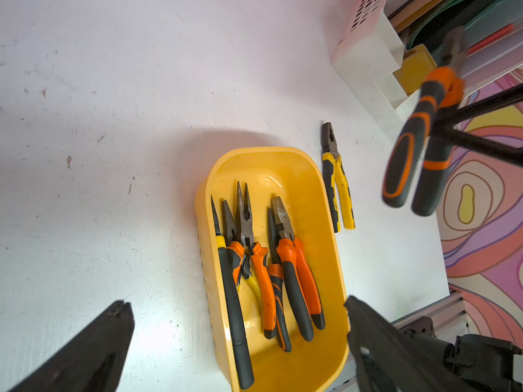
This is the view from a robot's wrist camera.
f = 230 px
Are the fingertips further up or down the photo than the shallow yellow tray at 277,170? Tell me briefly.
In the photo, the fingertips appear further down.

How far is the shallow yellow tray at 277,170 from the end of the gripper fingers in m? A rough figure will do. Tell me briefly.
That's about 0.24 m.

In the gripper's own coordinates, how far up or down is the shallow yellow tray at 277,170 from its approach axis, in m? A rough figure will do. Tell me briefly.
Go 0.04 m down.

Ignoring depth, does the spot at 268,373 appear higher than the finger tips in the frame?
No.

